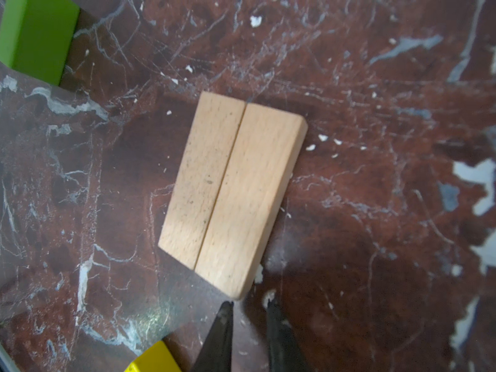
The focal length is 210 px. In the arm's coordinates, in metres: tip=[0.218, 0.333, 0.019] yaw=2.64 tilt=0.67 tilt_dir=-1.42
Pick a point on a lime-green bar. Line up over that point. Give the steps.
Lime-green bar: pixel (38, 22)
Where the gripper would land: (252, 303)
Gap right in the image ≈ -0.152 m
Gap up in the image ≈ 0.165 m
Image right, in the arm's axes = (cos(yaw), sin(yaw)) = (cos(2.64), sin(2.64)) = (-0.877, 0.481)
Image up, in the arm's axes = (-sin(yaw), cos(yaw)) = (-0.481, -0.877)
Move = gap right · image right + gap up · image up = -0.152 · (-0.877, 0.481) + 0.165 · (-0.481, -0.877) = (0.054, -0.218) m
New position = tip + move = (0.218, 0.333) + (0.054, -0.218) = (0.272, 0.115) m
Length of the move = √(0.054² + (-0.218)²) = 0.225 m
Lined up to begin with (within 0.02 m)? 0.225 ≥ 0.02, so no
